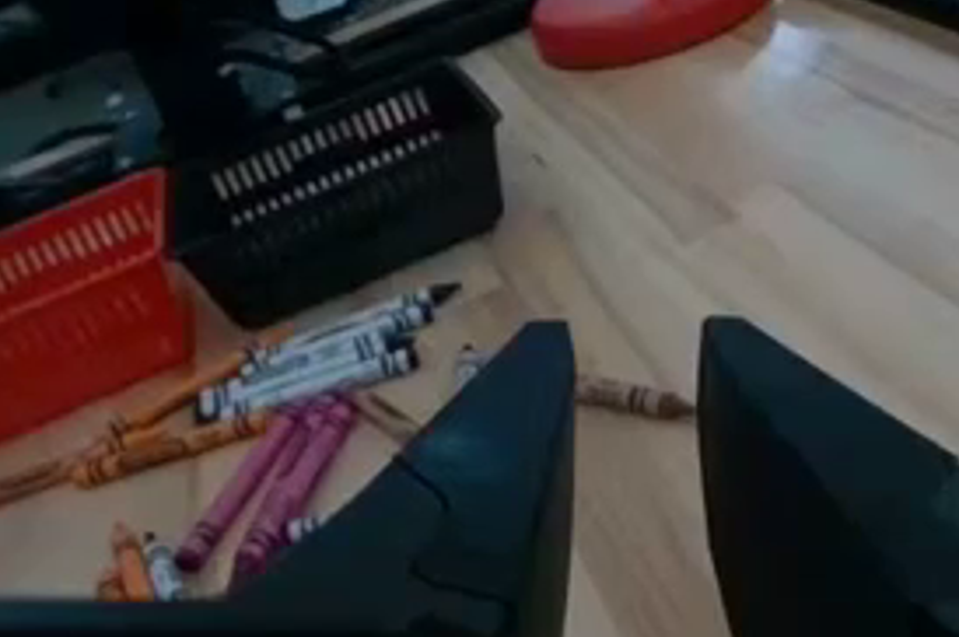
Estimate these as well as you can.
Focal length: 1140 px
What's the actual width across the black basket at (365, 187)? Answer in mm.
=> 145 mm
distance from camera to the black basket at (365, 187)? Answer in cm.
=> 50.5 cm
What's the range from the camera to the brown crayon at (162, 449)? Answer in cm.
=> 43.7 cm
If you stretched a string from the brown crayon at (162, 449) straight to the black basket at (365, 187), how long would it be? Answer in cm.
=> 13.9 cm
